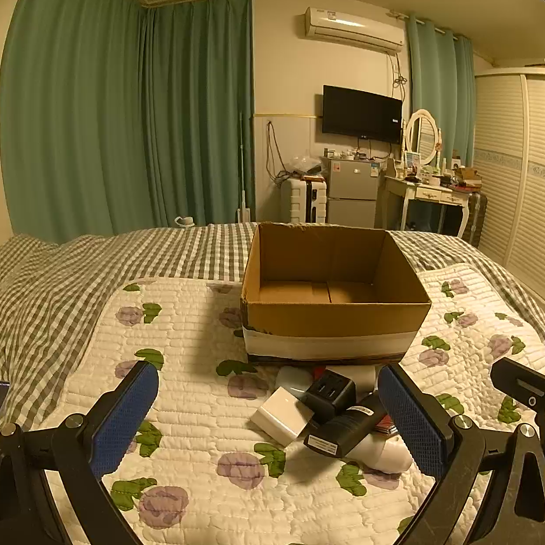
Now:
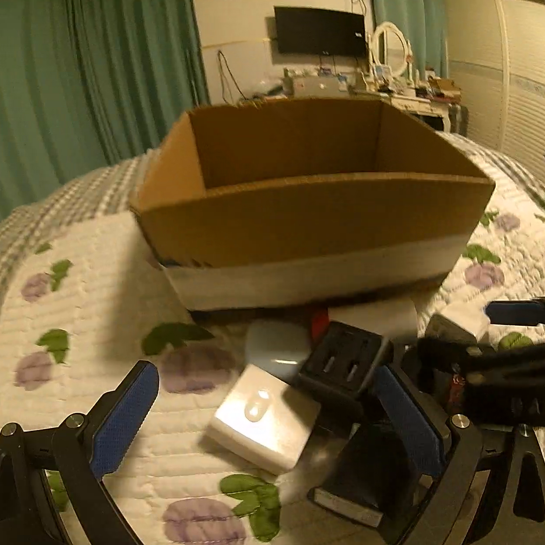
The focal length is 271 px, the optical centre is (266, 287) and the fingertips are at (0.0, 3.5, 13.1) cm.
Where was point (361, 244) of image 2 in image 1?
[348, 334]
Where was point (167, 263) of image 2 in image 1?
[249, 328]
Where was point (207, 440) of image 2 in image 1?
[250, 423]
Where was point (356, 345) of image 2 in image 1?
[336, 381]
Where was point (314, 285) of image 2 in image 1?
[322, 351]
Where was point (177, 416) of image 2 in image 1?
[235, 409]
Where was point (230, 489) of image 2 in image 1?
[259, 450]
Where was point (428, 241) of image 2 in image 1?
[390, 334]
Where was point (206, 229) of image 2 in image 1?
[274, 318]
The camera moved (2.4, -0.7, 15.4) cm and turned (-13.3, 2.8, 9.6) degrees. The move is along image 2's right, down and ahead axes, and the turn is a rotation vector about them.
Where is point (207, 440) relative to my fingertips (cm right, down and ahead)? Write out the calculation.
In image 1: (250, 423)
Lens distortion: large, but it mostly cancels out here
Corrected for the turn = (250, 423) rotated by (13.3, -2.8, -9.6) degrees = (255, 353)
Parallax in y = 353 - 440 = -87 px
Pixels from centre = 353 - 287 = 66 px
Depth = (focal length * move down - pixels from centre * move ahead) / parallax = (271 * (-0.7) - 66 * 15.4) / (-87) = (-189.7 - 1016.4) / (-87) = -1206.1 / (-87) = 13.9 cm
Right of the camera ≈ -3.5 cm
Down from the camera ≈ 9.0 cm
Offset = (right, down, depth) - fingertips = (-3.5, 9.0, 13.9) - (0.0, 3.5, 13.1) = (-3.5, 5.5, 0.8) cm
Would closing now pinch that exact spot? no
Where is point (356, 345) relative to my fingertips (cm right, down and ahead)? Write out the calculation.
In image 1: (336, 381)
Lens distortion: too large to triangulate
Depth by eye ≈ 13.2 cm
Right of the camera ≈ 4.7 cm
Down from the camera ≈ 3.0 cm
Offset = (right, down, depth) - fingertips = (4.7, 3.0, 13.2) - (0.0, 3.5, 13.1) = (4.7, -0.5, 0.1) cm
Would closing now pinch that exact spot? maybe
